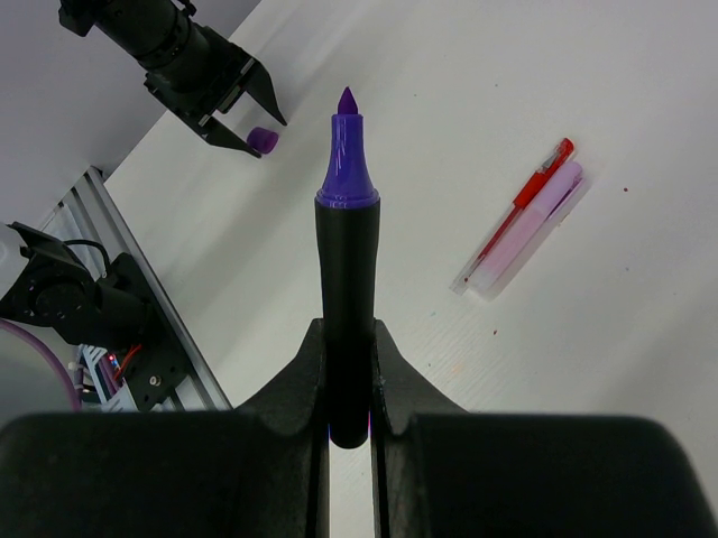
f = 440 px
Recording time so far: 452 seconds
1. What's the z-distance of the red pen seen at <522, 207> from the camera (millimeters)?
335 mm
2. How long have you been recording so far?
I have been recording for 452 seconds.
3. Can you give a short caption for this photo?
A black gripper holds an uncapped purple marker above a white table while another gripper is near its cap.
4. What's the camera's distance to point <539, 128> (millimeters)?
355 mm
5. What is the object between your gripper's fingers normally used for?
Writing or drawing
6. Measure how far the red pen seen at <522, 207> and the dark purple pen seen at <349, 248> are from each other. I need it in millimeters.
264 mm
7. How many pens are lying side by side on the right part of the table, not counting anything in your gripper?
Two pens
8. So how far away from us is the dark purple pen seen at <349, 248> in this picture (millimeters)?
109 mm
